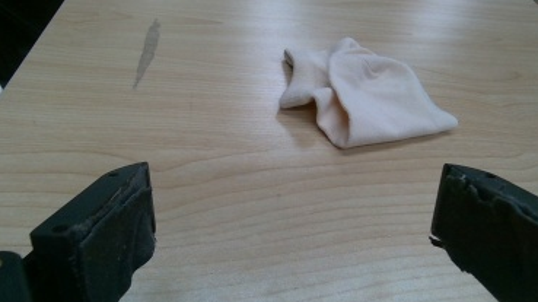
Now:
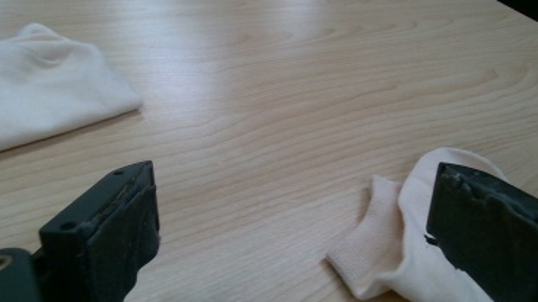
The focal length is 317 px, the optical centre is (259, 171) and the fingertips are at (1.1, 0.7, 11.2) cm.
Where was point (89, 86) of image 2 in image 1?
[416, 102]
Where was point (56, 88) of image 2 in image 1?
[385, 98]
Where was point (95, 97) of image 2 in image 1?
[425, 113]
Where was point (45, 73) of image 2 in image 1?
[370, 83]
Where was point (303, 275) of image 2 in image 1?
out of view
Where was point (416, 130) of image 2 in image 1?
out of view
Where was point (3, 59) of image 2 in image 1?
[349, 67]
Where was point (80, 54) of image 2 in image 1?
[397, 71]
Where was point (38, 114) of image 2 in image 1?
[383, 119]
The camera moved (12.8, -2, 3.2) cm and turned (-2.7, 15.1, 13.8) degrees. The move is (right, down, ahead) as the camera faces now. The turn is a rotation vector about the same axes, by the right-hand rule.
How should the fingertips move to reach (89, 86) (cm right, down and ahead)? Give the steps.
In image 1: (416, 102)
Lens distortion: small
With the camera's turn undone = (416, 102) rotated by (2.7, -15.1, -13.8) degrees = (304, 69)
Parallax in x = 304 - 89 = 215 px
Pixels from centre = 304 - 259 = 45 px
Depth = (focal length * move right - pixels from centre * move ahead) / parallax = (317 * 12.8 - 45 * 3.2) / 215 = (4057.6 - 144) / 215 = 3913.6 / 215 = 18.2 cm
Right of the camera = (x - centre x) * depth / focal length = (89 - 259) * 18.2 / 317 = -9.8 cm
Down from the camera = (y - centre y) * depth / focal length = (86 - 171) * 18.2 / 317 = -4.9 cm
From the fingertips = (right, down, depth) - fingertips = (-9.8, -4.9, 18.2) - (1.1, 0.7, 11.2) = (-10.9, -5.6, 7.0) cm
Is that point where the fingertips would close? no
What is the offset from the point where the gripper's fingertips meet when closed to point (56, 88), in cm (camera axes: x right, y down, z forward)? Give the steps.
In image 1: (385, 98)
Lens distortion: small
With the camera's turn undone = (385, 98) rotated by (2.7, -15.1, -13.8) degrees = (276, 70)
Parallax in x = 276 - 56 = 220 px
Pixels from centre = 276 - 259 = 17 px
Depth = (focal length * move right - pixels from centre * move ahead) / parallax = (317 * 12.8 - 17 * 3.2) / 220 = (4057.6 - 54.4) / 220 = 4003.2 / 220 = 18.2 cm
Right of the camera = (x - centre x) * depth / focal length = (56 - 259) * 18.2 / 317 = -11.7 cm
Down from the camera = (y - centre y) * depth / focal length = (88 - 171) * 18.2 / 317 = -4.8 cm
From the fingertips = (right, down, depth) - fingertips = (-11.7, -4.8, 18.2) - (1.1, 0.7, 11.2) = (-12.8, -5.5, 7.0) cm
Is that point where the fingertips would close? no
